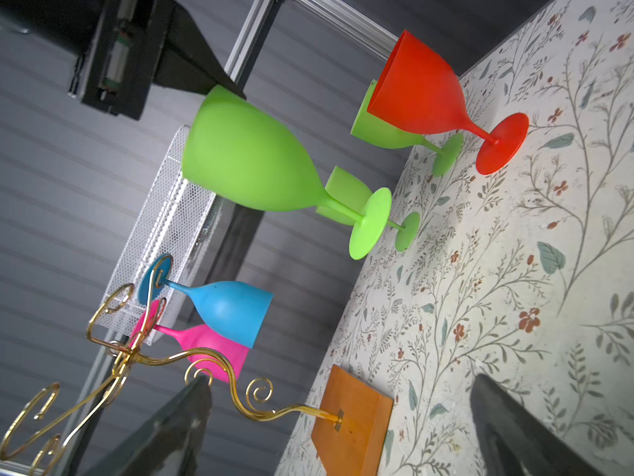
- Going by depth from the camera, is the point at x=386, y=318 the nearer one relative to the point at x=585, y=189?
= nope
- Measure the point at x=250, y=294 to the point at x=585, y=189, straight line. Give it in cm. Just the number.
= 38.8
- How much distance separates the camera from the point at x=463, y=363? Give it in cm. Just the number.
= 24.1
